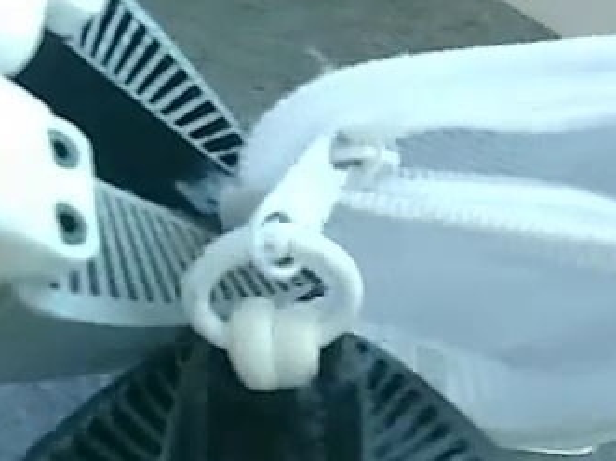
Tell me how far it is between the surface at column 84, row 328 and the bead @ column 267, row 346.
Approximately 2.5 cm
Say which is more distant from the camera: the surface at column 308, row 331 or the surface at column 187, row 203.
The surface at column 187, row 203
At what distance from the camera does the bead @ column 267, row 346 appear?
Approximately 10.7 cm
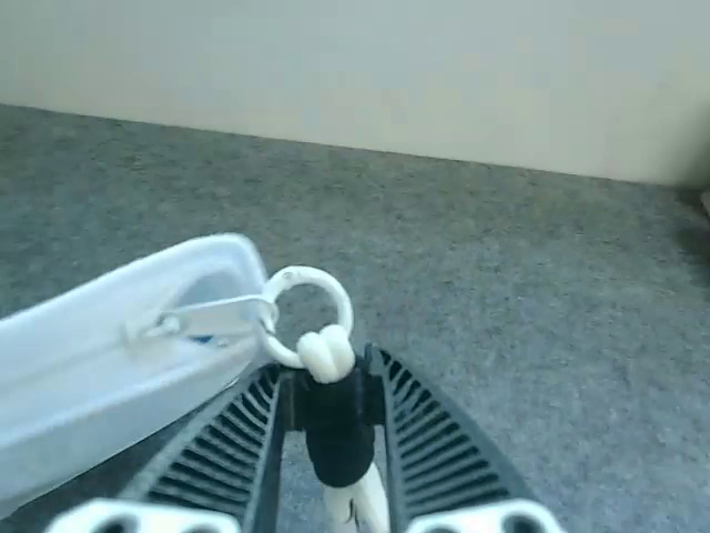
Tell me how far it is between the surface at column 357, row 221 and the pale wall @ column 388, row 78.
Approximately 13.4 cm
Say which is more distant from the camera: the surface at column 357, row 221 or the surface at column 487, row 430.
The surface at column 357, row 221
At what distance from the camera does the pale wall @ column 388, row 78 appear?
Approximately 43.0 cm
